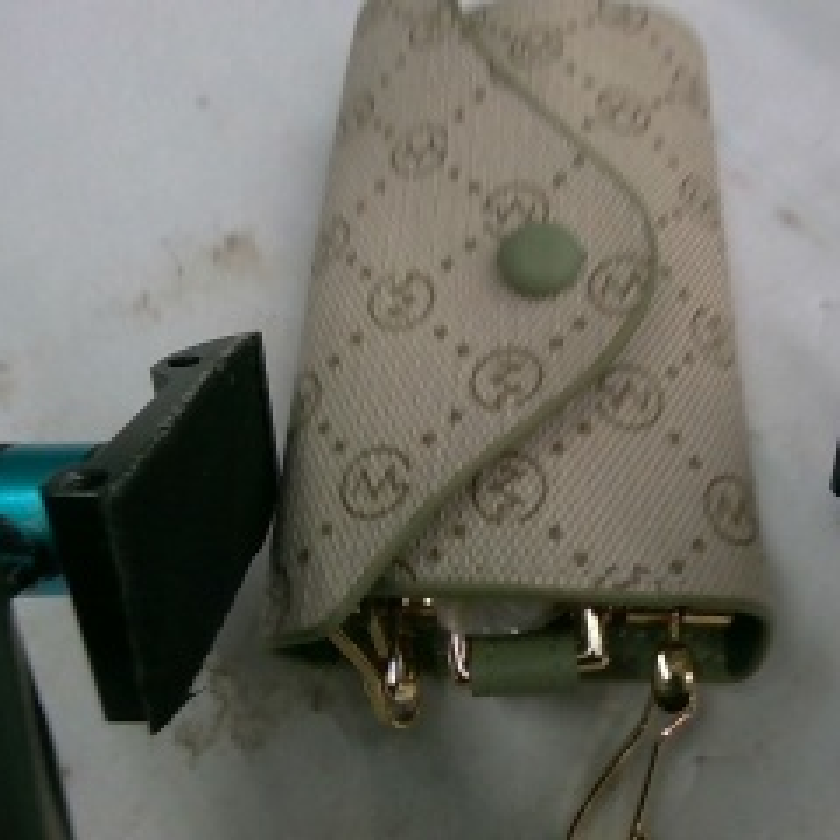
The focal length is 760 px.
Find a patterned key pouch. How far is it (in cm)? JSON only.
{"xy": [519, 533], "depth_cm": 8.0}
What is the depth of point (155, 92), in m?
0.15
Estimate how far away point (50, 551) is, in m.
0.07
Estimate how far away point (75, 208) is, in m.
0.14
